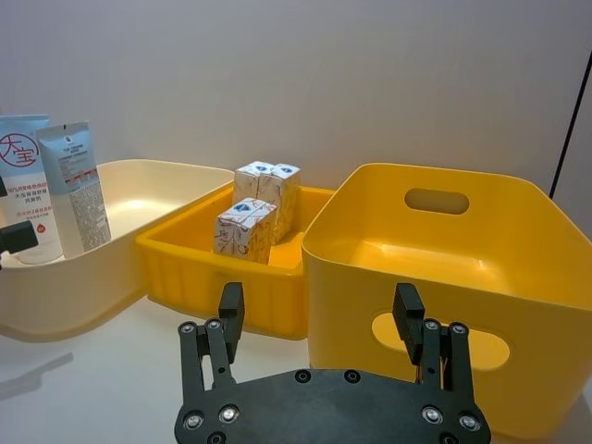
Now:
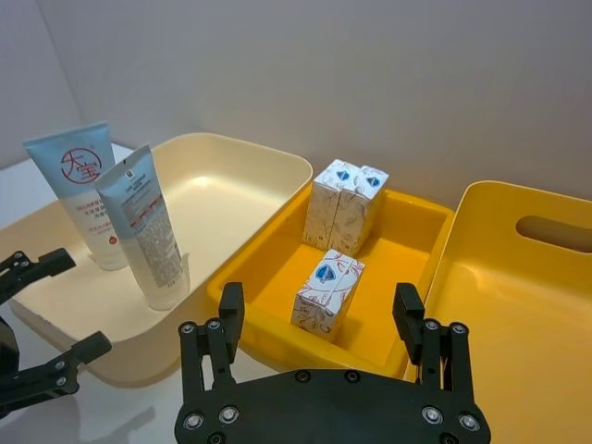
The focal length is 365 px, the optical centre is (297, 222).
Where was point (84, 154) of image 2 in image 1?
[23, 140]
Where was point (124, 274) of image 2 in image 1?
hidden
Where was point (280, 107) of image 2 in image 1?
[208, 127]
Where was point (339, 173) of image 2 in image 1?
[258, 167]
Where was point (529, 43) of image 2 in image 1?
[384, 56]
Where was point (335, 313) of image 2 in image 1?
[249, 228]
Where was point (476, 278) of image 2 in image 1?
[381, 252]
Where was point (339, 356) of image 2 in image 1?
[255, 267]
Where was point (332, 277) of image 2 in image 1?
[247, 209]
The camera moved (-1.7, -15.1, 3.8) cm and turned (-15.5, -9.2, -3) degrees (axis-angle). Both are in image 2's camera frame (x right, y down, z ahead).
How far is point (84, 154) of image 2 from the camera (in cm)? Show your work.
Same point in image 1: (23, 140)
Lens distortion: small
Without the rotation = (23, 140) rotated by (15.5, 9.2, 3) degrees = (90, 28)
Parallax in y = 28 - 154 = -126 px
Pixels from centre = 28 - 222 = -194 px
Depth = (focal length · move down - pixels from centre · move ahead) / parallax = (365 · (-15.1) - (-194) · 3.8) / (-126) = (-5511.5 - (-737.2)) / (-126) = -4774.3 / (-126) = 37.9 cm
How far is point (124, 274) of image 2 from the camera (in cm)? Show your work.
Same point in image 1: hidden, so can't triangulate
Depth ≈ 44.6 cm
